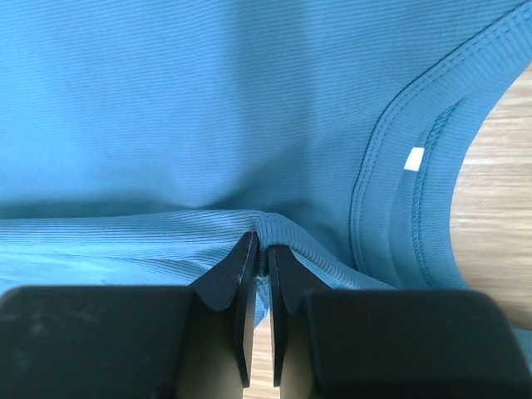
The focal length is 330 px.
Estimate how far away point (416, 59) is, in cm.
12.9
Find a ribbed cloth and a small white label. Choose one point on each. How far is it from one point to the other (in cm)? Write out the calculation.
Ribbed cloth: pixel (169, 128), depth ≈ 16.4 cm
Small white label: pixel (412, 164), depth ≈ 15.0 cm
Offset across the image ≈ 11.8 cm
Depth offset = 16.4 - 15.0 = 1.4 cm
Total distance = √(offset across the image² + depth offset²) = √(11.8² + 1.4²) = 11.9 cm
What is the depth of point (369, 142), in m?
0.148
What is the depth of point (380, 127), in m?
0.144
